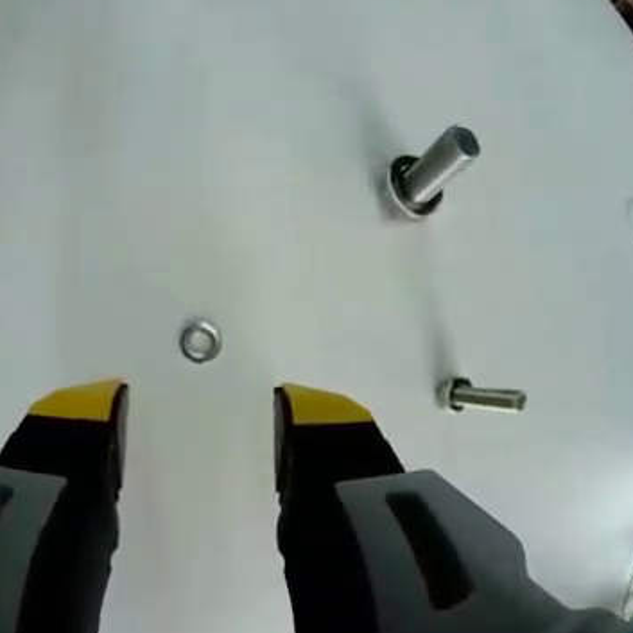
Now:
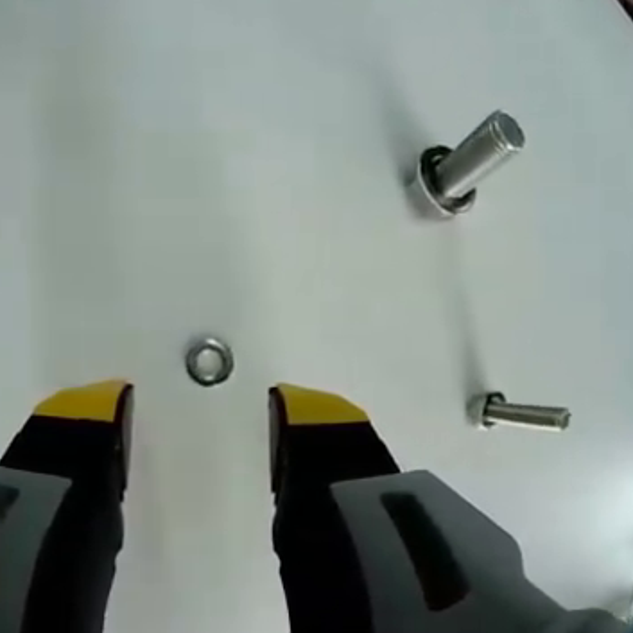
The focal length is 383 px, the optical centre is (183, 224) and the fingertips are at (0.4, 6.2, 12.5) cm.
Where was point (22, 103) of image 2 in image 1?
[38, 115]
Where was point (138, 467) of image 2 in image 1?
[134, 465]
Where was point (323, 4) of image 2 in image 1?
[311, 22]
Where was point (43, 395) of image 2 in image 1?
[40, 394]
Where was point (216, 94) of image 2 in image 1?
[209, 107]
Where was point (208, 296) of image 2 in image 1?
[200, 287]
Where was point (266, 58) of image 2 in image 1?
[255, 74]
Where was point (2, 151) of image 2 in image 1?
[21, 159]
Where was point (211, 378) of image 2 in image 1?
[202, 356]
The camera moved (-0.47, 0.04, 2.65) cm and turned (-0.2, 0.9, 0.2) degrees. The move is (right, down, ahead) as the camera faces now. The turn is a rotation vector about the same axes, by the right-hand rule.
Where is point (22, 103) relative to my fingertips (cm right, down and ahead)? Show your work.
Match in image 1: (38, 115)
Lens distortion: too large to triangulate
Depth ≈ 19.2 cm
Right of the camera ≈ -9.0 cm
Down from the camera ≈ -6.8 cm
From the fingertips = (right, down, depth) - fingertips = (-9.0, -6.8, 19.2) - (0.4, 6.2, 12.5) = (-9.4, -13.0, 6.7) cm
Between the fingers? no
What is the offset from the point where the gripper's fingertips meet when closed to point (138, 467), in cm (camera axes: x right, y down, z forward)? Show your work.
Match in image 1: (134, 465)
Lens distortion: too large to triangulate
Depth ≈ 13.3 cm
Right of the camera ≈ -1.8 cm
Down from the camera ≈ 9.9 cm
From the fingertips = (right, down, depth) - fingertips = (-1.8, 9.9, 13.3) - (0.4, 6.2, 12.5) = (-2.2, 3.7, 0.8) cm
Between the fingers? no
